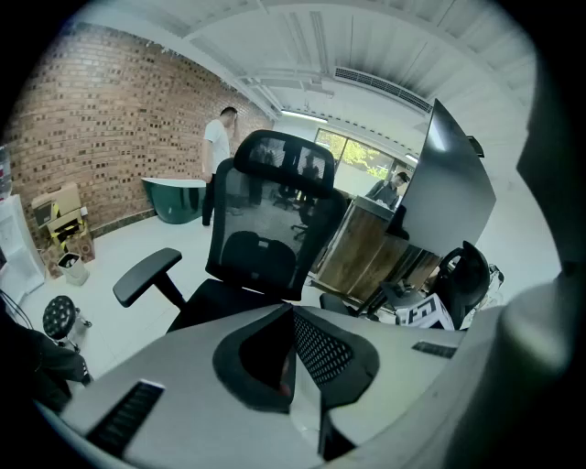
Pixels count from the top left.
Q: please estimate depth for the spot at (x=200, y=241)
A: Somewhere near 161.0 centimetres.
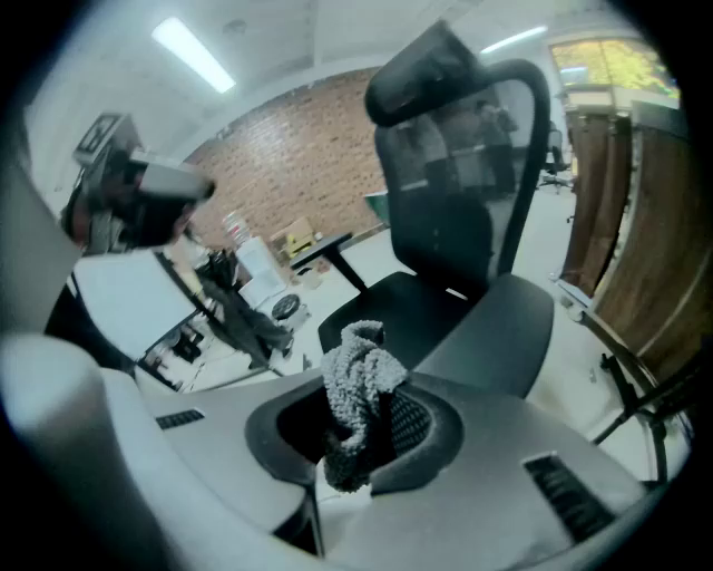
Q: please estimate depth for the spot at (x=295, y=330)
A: Somewhere near 155.1 centimetres.
